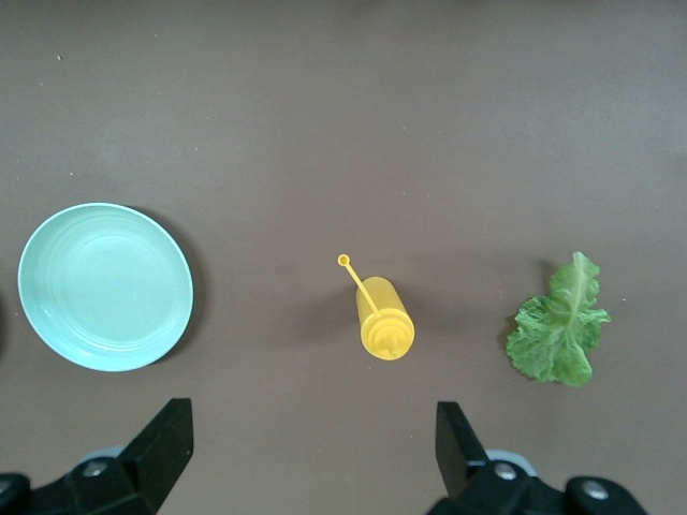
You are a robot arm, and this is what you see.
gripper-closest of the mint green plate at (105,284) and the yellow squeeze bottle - The yellow squeeze bottle
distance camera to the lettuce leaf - 495 millimeters
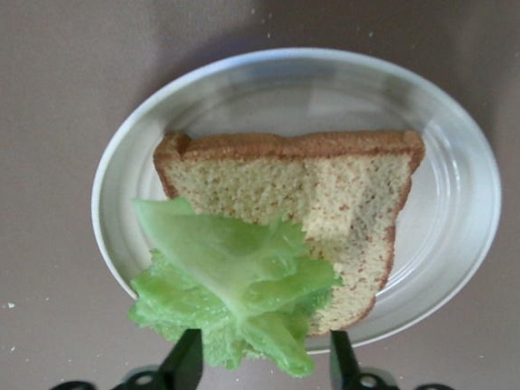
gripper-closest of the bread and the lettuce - The lettuce
